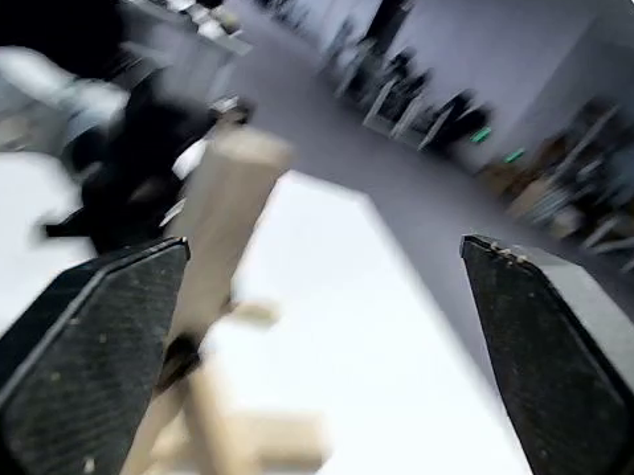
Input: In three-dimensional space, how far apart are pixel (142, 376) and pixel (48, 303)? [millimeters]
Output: 26 mm
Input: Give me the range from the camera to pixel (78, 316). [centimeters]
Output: 6.0 cm
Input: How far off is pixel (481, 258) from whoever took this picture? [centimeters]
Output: 9.1 cm
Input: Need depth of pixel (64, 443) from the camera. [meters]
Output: 0.057 m
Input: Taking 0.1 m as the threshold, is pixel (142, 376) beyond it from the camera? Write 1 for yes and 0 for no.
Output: 0
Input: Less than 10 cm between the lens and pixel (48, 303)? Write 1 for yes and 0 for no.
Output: 1
